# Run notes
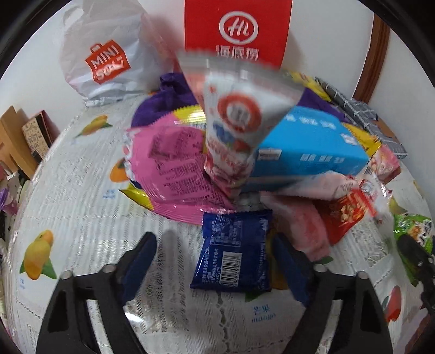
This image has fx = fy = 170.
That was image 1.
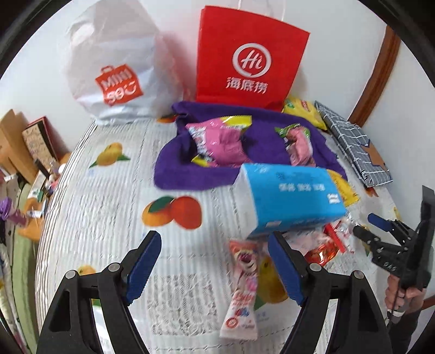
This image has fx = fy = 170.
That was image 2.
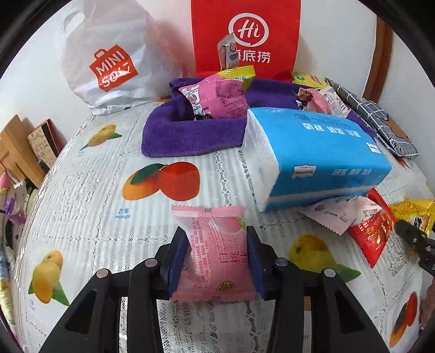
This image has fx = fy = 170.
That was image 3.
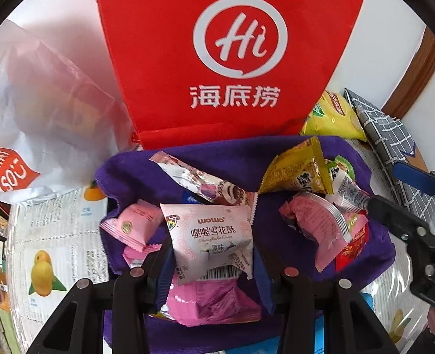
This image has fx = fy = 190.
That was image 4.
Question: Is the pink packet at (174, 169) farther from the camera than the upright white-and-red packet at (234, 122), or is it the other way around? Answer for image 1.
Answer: the pink packet

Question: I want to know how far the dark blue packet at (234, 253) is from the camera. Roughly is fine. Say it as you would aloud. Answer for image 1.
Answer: ten centimetres

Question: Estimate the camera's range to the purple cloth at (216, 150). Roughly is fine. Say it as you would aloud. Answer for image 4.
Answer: twenty-two centimetres

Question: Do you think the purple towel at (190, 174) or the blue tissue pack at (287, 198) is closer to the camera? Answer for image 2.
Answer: the blue tissue pack

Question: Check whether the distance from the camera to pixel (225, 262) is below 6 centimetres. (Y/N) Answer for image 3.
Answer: N

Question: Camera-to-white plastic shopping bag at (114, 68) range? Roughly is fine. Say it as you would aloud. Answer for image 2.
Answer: twenty-one centimetres

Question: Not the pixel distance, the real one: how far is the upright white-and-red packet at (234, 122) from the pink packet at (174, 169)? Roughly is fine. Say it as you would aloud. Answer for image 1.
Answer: six centimetres

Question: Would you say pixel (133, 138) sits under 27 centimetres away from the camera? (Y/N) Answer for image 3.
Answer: Y

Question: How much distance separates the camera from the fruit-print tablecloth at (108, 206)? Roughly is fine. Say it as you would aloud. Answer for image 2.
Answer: twenty-one centimetres

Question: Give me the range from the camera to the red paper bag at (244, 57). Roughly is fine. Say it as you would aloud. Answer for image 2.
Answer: twenty-seven centimetres

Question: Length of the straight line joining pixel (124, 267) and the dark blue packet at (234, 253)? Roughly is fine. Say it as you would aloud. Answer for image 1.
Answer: seven centimetres

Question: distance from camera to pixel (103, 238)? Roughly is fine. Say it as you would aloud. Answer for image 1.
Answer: twelve centimetres

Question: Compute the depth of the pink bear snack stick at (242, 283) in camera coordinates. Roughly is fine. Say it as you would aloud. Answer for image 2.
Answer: sixteen centimetres

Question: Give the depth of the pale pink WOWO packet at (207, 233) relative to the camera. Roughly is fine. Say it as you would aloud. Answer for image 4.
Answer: ten centimetres

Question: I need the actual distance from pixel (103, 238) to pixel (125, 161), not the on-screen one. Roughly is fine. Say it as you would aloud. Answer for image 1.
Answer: seven centimetres

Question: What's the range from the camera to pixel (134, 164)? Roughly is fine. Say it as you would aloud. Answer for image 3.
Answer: eighteen centimetres

